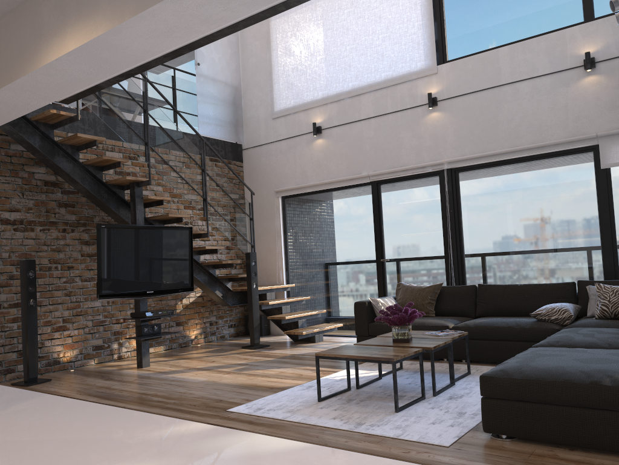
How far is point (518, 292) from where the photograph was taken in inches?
212

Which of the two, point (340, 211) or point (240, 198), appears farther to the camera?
point (340, 211)

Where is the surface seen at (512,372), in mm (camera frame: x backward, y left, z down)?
(-2845, -1079, 696)

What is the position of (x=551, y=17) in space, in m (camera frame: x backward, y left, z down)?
(-5.75, -2.60, -2.39)

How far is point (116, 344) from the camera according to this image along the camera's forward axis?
21.0 feet

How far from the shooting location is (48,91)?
3.51 meters

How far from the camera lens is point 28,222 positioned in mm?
5673

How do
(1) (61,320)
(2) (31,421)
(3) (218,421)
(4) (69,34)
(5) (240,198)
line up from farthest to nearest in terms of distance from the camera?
(5) (240,198) → (1) (61,320) → (3) (218,421) → (4) (69,34) → (2) (31,421)

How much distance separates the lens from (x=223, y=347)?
6924 mm

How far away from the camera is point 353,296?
723 cm

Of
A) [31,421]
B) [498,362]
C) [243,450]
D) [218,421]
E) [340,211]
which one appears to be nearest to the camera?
[243,450]

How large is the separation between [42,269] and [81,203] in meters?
0.88

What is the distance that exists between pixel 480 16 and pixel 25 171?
536cm

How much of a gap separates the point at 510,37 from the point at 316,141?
2.79 m

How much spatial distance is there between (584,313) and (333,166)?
367 cm

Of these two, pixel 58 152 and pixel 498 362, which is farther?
pixel 58 152

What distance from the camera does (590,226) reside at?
553 centimetres

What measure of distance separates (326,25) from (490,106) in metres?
2.70

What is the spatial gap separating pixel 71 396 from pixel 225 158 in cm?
443

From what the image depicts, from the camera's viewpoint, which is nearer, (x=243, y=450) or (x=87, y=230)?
(x=243, y=450)

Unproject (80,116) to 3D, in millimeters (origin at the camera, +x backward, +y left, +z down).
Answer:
(-5262, 2252, -1217)

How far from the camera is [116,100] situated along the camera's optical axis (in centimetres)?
553

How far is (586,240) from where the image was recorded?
5551mm
